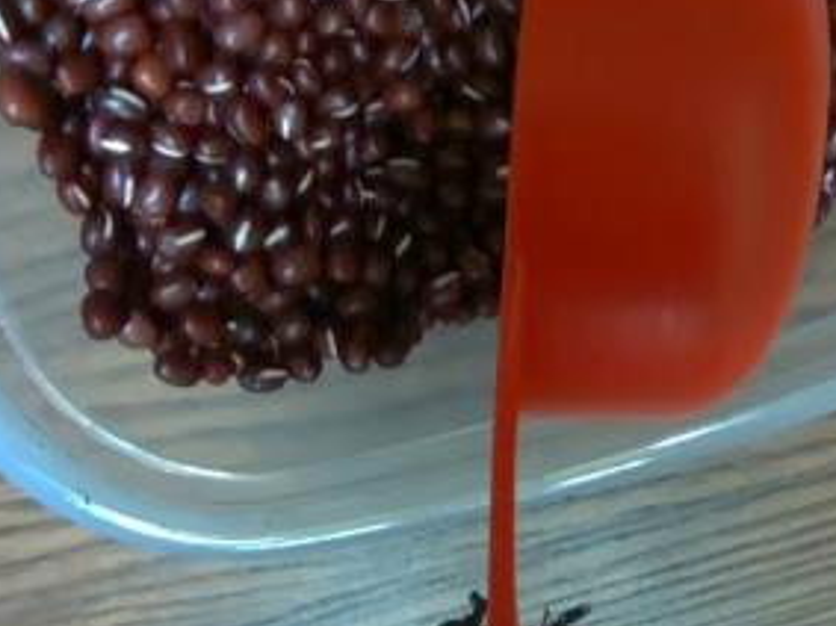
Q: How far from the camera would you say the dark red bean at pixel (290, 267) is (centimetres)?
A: 15.5 centimeters
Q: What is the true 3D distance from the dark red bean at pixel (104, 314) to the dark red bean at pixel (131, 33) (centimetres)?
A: 4.1 centimeters
